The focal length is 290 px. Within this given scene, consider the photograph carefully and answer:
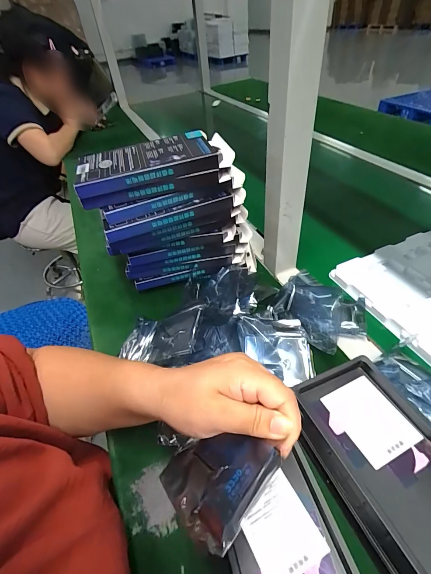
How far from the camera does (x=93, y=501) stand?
22.3cm

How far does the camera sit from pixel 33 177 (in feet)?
4.067

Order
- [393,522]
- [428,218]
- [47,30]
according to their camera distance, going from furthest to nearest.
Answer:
[47,30], [428,218], [393,522]

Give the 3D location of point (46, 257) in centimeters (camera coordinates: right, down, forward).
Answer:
(-136.0, -23.7, 235.6)

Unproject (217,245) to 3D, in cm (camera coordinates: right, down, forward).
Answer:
(0.2, -6.2, 43.8)

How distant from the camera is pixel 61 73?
43.48 inches

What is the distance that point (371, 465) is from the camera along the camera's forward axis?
0.239 m

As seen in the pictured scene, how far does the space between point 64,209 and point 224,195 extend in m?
1.141

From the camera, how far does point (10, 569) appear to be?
16.4 cm

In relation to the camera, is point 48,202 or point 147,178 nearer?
point 147,178

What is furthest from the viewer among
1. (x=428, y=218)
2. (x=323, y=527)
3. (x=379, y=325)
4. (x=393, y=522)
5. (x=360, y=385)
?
(x=428, y=218)

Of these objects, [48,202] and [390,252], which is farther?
[48,202]

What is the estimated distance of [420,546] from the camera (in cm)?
20.3

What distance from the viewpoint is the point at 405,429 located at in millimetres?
259

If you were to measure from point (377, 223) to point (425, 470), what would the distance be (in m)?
0.558

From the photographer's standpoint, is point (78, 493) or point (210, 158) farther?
point (210, 158)

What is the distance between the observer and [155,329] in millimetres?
404

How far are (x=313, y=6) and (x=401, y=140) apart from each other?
0.843 m

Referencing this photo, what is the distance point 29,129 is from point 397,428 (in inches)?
47.83

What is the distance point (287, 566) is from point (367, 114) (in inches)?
52.63

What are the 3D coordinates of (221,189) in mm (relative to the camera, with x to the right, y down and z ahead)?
(7, -123, 369)

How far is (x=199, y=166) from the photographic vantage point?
340 mm

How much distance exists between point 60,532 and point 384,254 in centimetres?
53.4
